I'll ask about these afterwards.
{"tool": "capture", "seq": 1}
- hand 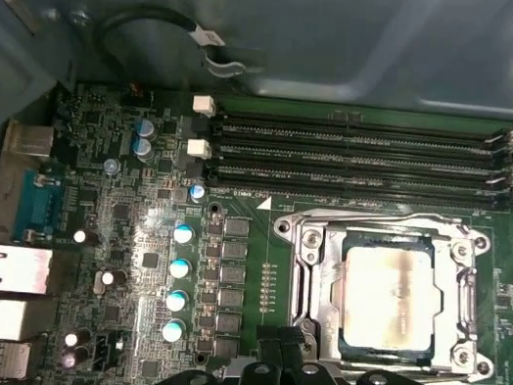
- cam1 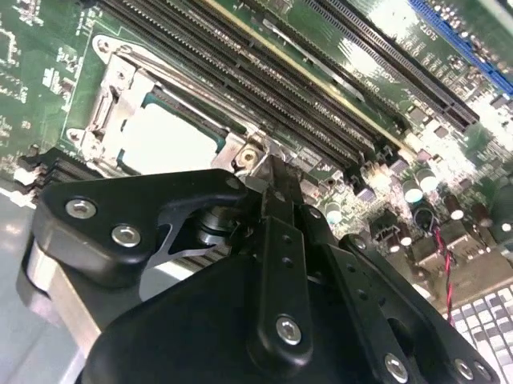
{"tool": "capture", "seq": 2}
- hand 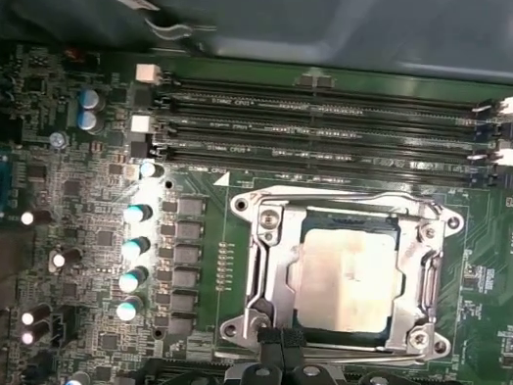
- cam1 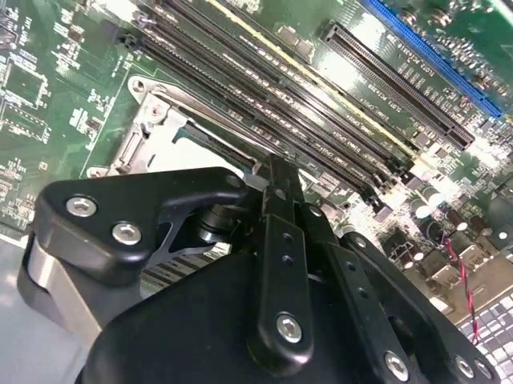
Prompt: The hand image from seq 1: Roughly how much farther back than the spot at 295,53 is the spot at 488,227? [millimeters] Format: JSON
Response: {"result_mm": 25}

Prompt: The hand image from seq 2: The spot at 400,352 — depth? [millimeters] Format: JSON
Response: {"result_mm": 170}

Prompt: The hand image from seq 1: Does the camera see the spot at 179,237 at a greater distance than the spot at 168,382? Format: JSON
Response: {"result": true}

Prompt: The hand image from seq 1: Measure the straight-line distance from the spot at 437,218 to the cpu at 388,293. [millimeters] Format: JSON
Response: {"result_mm": 44}

